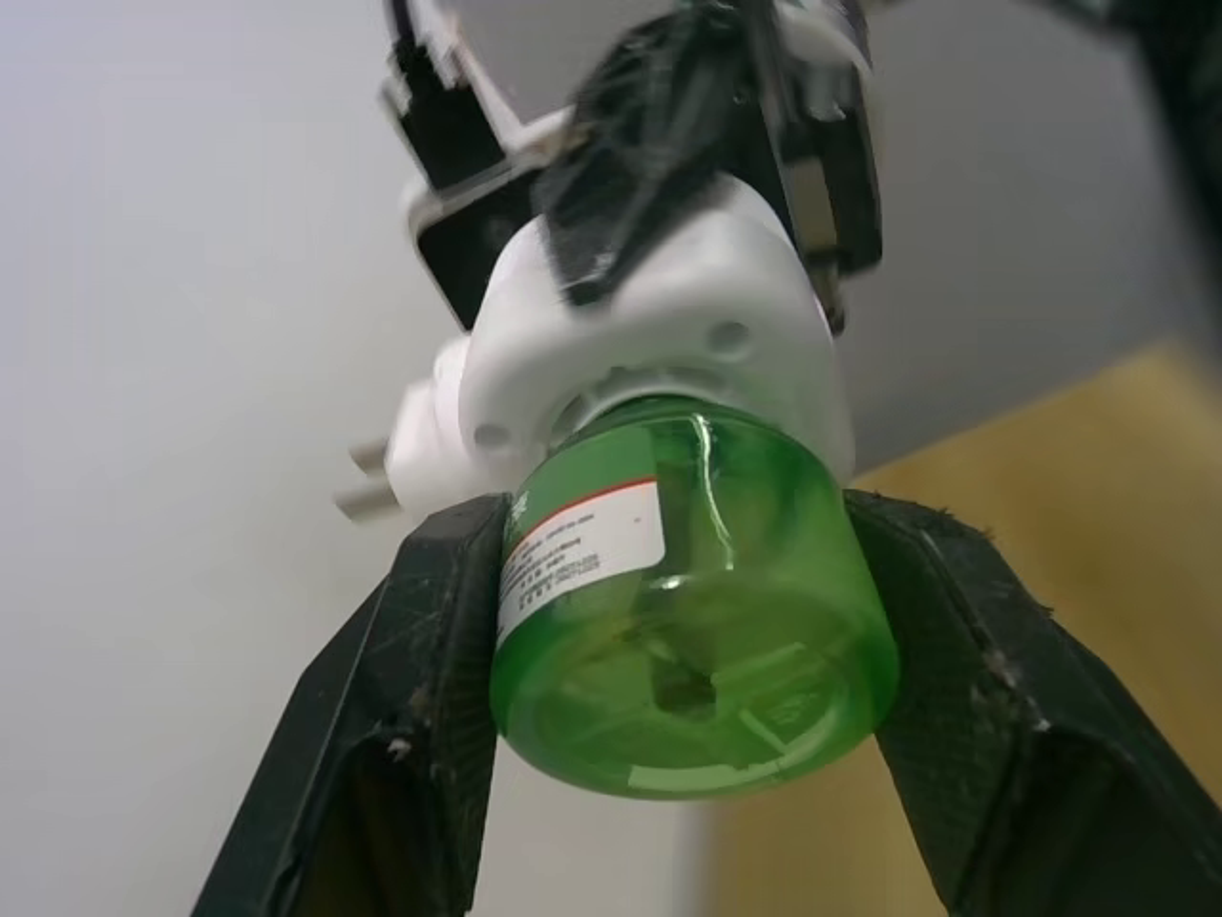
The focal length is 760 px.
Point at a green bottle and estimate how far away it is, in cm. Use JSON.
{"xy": [697, 648], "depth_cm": 7.1}
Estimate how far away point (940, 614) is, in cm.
6.9
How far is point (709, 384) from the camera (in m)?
0.095
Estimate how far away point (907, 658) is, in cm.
7.4
